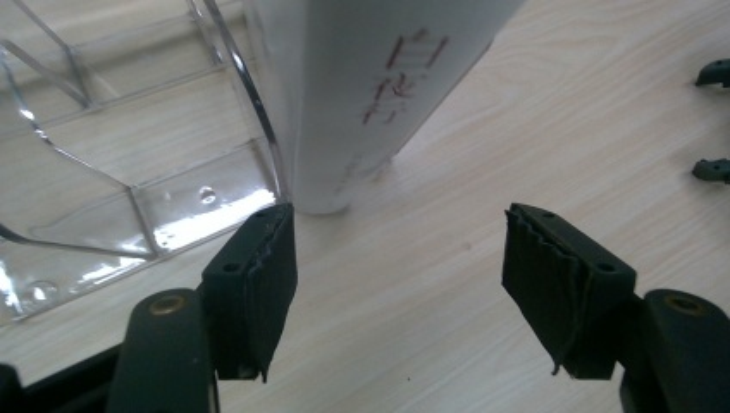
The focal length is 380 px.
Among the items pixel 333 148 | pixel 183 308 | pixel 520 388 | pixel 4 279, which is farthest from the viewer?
pixel 520 388

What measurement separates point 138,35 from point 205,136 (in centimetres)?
7.9

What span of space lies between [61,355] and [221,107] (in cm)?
16.4

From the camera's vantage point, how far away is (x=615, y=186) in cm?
28.5

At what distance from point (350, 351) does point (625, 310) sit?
18.5 cm

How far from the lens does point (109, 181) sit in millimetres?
218

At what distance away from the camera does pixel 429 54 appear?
7.0 cm

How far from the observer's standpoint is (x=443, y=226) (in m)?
0.254

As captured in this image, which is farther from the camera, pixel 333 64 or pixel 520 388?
pixel 520 388

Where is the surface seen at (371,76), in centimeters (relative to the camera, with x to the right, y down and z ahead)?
(0.1, -2.6, 7.5)

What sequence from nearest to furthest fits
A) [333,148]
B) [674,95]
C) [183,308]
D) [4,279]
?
[183,308]
[333,148]
[4,279]
[674,95]

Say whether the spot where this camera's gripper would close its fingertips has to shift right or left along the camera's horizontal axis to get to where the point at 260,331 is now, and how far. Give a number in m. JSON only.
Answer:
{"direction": "left", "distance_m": 0.030}

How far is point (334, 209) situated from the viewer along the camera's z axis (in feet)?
0.722

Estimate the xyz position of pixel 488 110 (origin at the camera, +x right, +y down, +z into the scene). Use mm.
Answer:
(90, -70, 274)

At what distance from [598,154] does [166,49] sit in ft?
1.039

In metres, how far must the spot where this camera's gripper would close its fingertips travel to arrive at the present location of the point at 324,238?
0.129

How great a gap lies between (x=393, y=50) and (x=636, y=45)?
347 mm

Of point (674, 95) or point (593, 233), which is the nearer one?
point (593, 233)

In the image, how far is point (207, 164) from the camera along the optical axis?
0.756ft

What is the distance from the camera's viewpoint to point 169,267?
0.711 ft

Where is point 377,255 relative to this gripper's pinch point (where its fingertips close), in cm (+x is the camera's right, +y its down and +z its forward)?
(-0.2, 2.4, 12.9)

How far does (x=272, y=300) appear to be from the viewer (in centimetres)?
8.2

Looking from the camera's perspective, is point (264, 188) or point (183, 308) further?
point (264, 188)

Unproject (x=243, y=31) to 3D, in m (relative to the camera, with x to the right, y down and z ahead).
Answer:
(-0.081, -0.117, 0.249)

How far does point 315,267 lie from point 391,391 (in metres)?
0.090

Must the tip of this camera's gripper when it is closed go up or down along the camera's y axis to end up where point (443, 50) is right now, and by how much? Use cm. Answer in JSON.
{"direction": "up", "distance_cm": 3.7}

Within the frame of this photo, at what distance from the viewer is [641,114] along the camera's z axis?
301 mm
